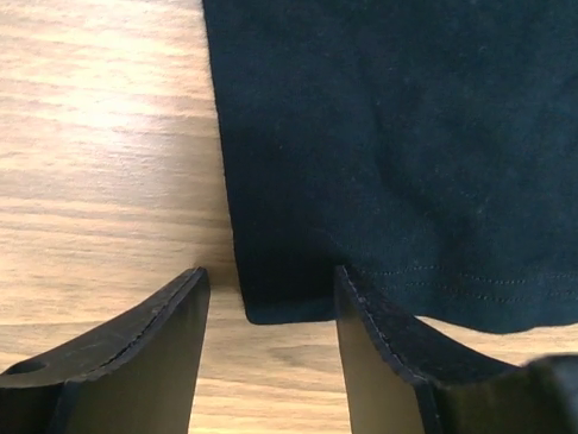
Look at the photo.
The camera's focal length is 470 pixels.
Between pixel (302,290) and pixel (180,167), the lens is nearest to pixel (180,167).
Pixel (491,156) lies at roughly 5.2 in from the camera.
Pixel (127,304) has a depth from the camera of 6.1 in.
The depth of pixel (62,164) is 5.1 in.
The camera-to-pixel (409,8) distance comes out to 4.4 in.
